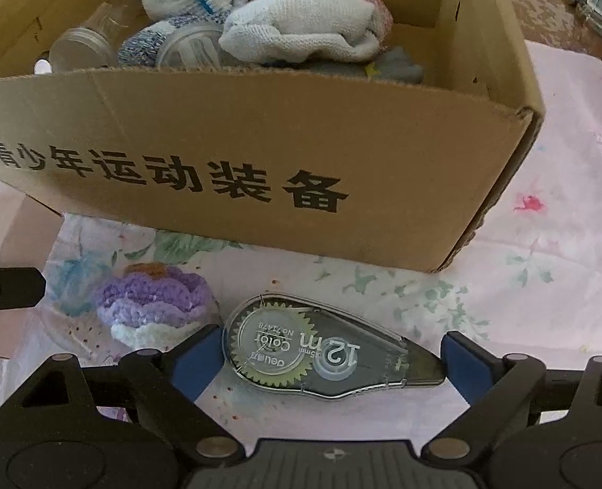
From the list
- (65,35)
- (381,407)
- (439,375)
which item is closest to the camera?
(439,375)

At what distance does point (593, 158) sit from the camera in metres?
0.205

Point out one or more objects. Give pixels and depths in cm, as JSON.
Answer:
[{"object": "counter", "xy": [585, 282], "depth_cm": 16.9}]

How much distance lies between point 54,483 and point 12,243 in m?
0.135

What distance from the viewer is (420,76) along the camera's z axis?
177 millimetres

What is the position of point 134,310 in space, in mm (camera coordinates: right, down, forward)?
(-64, 25, 140)

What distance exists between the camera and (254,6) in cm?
16.4

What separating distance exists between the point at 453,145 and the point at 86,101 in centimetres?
11.8

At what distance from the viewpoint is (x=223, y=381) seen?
6.32 inches

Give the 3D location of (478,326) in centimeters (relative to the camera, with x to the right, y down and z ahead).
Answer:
(8.1, 3.8, 16.5)

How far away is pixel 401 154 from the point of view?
110mm

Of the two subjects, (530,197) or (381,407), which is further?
(530,197)

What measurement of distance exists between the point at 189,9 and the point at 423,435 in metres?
0.311

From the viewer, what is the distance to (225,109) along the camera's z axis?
0.352 feet

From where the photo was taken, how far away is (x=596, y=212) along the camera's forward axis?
0.615 feet

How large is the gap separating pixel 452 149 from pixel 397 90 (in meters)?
0.026

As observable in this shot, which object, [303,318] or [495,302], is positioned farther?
[495,302]

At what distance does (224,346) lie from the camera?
0.423 ft
